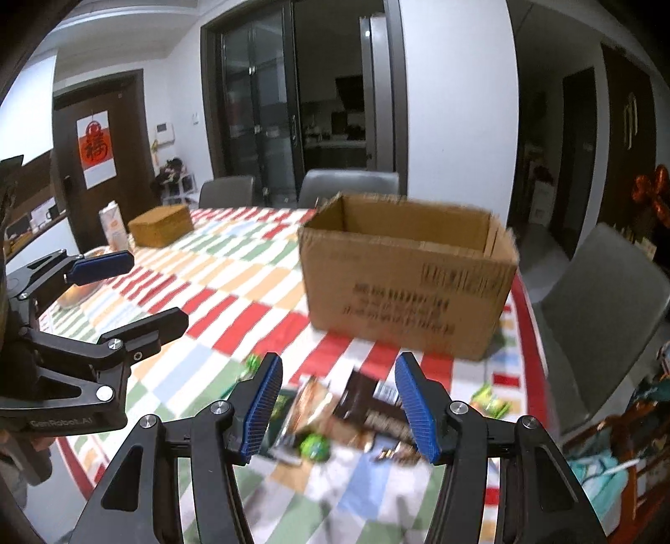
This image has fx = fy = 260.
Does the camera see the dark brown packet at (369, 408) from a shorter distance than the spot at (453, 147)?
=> Yes
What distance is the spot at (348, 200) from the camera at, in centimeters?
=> Around 37.5 centimeters
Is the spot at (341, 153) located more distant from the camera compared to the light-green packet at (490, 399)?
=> Yes
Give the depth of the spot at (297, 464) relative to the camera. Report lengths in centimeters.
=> Around 20.3 centimeters
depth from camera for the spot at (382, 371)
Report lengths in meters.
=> Around 0.293 meters
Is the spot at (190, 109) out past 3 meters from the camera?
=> No
